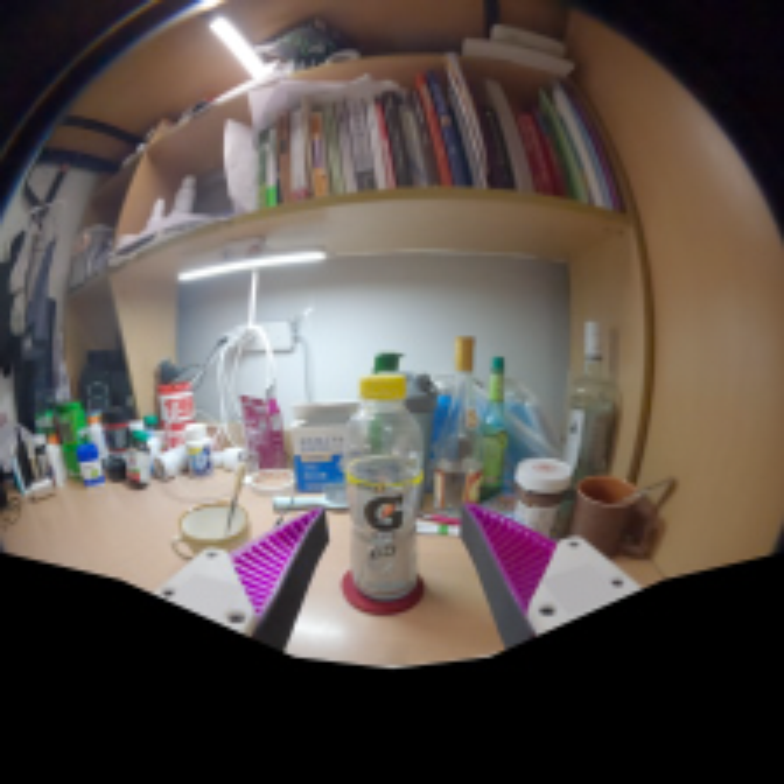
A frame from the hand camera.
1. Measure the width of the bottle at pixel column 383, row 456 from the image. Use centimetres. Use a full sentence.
The estimated width of the bottle at pixel column 383, row 456 is 5.7 cm.
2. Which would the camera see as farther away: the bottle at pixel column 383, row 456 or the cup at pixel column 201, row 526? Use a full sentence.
Comparing the cup at pixel column 201, row 526 and the bottle at pixel column 383, row 456, the more distant object is the cup.
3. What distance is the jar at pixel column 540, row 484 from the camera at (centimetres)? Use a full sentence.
Along the camera's viewing axis, the jar at pixel column 540, row 484 is 34.4 cm out.
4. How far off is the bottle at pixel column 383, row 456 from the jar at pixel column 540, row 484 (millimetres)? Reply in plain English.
Straight-line distance, the jar at pixel column 540, row 484 to the bottle at pixel column 383, row 456: 231 mm.
